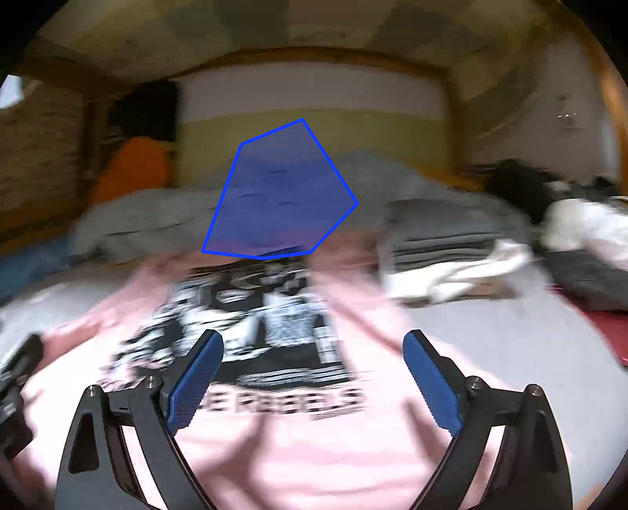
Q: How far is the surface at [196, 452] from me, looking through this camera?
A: It's about 99 mm away.
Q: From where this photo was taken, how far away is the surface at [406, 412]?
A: I'd estimate 131 mm.
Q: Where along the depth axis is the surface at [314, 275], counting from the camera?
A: About 349 mm from the camera.
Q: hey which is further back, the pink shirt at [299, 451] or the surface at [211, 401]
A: I think the surface at [211, 401].
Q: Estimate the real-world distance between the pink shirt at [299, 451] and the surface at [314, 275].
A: Approximately 259 mm.
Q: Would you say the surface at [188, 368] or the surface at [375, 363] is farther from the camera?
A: That's the surface at [375, 363].
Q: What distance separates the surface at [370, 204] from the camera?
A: I'd say 667 mm.
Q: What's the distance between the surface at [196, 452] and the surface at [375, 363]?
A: Somewhere around 151 mm.
